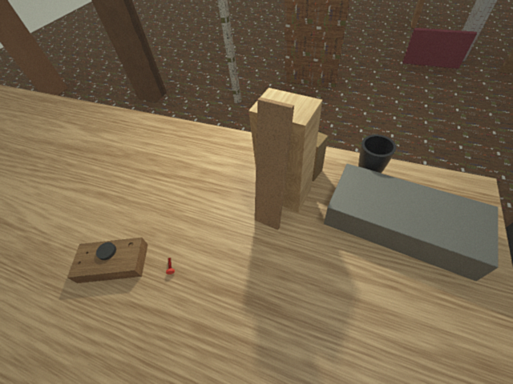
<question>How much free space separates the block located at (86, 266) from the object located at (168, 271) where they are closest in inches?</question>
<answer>1.8</answer>
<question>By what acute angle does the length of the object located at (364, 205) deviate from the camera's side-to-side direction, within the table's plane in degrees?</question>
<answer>28</answer>
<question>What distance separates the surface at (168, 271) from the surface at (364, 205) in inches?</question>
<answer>13.9</answer>
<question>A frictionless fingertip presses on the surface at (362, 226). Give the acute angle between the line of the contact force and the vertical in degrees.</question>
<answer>90</answer>
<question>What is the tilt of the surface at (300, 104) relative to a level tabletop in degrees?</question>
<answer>0</answer>
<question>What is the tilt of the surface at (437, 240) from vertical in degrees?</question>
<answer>89</answer>
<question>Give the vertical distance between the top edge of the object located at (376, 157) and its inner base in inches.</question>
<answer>3.4</answer>
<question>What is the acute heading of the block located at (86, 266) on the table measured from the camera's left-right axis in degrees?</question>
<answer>4</answer>
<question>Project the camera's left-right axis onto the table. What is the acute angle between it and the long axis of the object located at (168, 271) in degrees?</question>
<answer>75</answer>
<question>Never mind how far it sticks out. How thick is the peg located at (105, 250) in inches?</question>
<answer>1.2</answer>
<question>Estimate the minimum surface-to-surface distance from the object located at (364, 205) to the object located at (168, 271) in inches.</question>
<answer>11.1</answer>
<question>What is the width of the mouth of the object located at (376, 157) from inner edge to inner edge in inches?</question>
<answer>2.0</answer>
